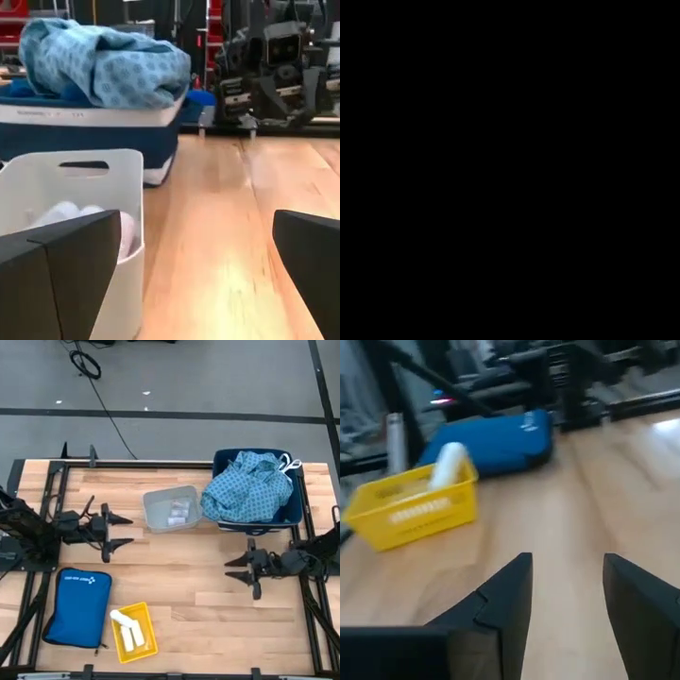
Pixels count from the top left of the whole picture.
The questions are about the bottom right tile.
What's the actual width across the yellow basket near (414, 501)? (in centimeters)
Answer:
~14.5 centimeters
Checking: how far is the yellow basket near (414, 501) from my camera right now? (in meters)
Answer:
~0.348 meters
